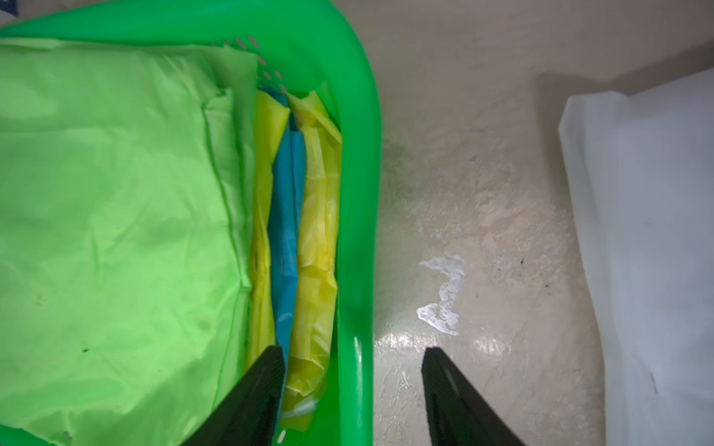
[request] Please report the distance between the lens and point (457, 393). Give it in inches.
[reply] The camera is separated from point (457, 393) by 2.8 in.
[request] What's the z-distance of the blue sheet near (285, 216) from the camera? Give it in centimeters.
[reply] The range from the camera to the blue sheet near (285, 216) is 17.2 cm.
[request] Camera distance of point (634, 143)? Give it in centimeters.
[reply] The distance between the lens and point (634, 143) is 13.3 cm.
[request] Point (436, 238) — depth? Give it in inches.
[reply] The range from the camera to point (436, 238) is 7.5 in.
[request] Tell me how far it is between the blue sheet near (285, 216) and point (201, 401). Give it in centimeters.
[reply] Measured in 3D, the distance from the blue sheet near (285, 216) to point (201, 401) is 10.8 cm.
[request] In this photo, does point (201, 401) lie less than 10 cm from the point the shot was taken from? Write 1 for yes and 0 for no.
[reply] 0
